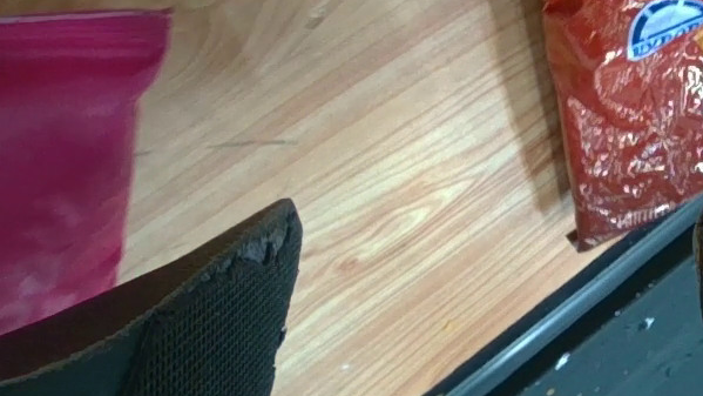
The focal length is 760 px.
Prompt: What depth does the camera see the point at (685, 21) at? Reply in plain English.
Response: Maybe 18 cm.

Prompt: Straight-line distance, the point at (346, 78) to the point at (494, 12)? Reply in plain English.
Response: I'd say 4 cm.

Prompt: Need the closer of the point at (159, 206) and the point at (163, 274) to the camera. Reply in plain English.
Response: The point at (163, 274) is closest.

Prompt: Give an estimate of the distance between the point at (14, 39) and the point at (685, 21). Reply in plain English.
Response: Somewhere around 14 cm.

Prompt: The point at (14, 39) or the point at (494, 12), farther from camera? Reply in plain English.
Response: It would be the point at (494, 12).

Prompt: Need to know if the point at (346, 78) is further from the camera than the point at (236, 250). True or false?
Response: true

